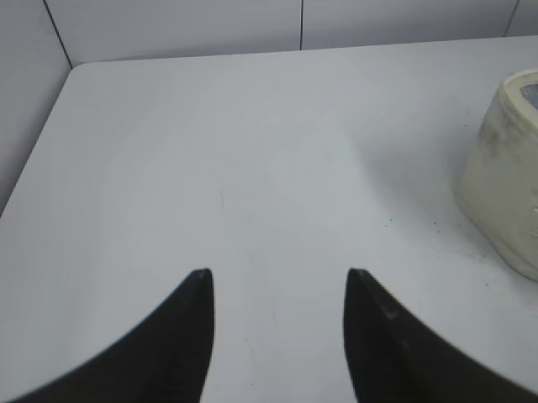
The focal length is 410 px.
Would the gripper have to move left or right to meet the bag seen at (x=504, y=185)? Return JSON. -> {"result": "right"}
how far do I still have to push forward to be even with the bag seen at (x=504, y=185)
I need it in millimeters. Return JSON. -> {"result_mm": 256}
